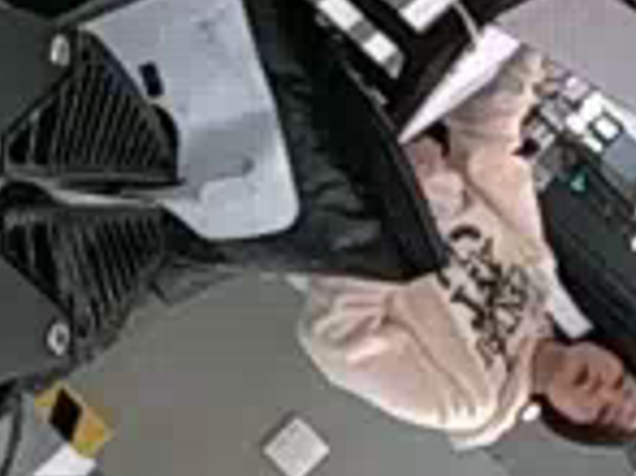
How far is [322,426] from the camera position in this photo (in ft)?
7.796

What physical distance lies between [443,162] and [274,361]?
90.2 centimetres

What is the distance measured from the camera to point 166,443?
7.746ft

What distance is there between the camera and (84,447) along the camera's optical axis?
2356mm

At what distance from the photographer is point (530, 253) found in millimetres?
1705

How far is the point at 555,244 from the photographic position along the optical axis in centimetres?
190.4

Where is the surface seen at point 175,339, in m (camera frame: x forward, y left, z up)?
(2.433, 0.343, -0.250)

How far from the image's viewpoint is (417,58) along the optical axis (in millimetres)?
1304

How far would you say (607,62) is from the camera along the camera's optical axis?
1.293m

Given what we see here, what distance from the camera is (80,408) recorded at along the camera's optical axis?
2.372 meters

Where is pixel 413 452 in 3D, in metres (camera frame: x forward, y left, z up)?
(2.376, -0.246, -0.538)

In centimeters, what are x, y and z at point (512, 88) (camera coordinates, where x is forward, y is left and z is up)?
(163.8, -35.0, 26.8)

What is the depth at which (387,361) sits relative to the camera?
1613mm
